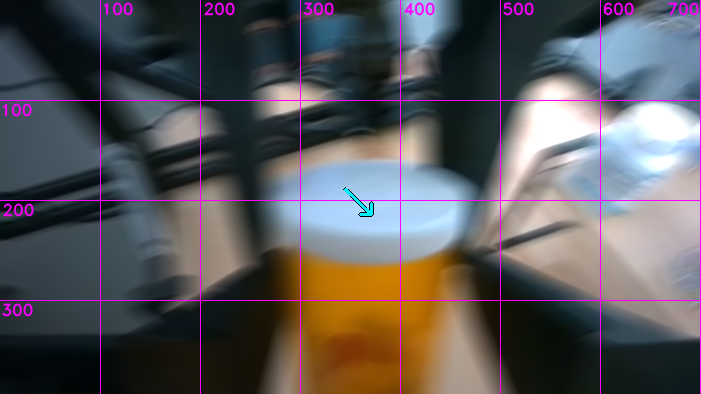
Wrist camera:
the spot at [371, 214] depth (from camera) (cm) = 7.2
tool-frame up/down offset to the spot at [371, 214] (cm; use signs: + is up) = 2.7
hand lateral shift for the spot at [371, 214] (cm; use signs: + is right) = -0.6
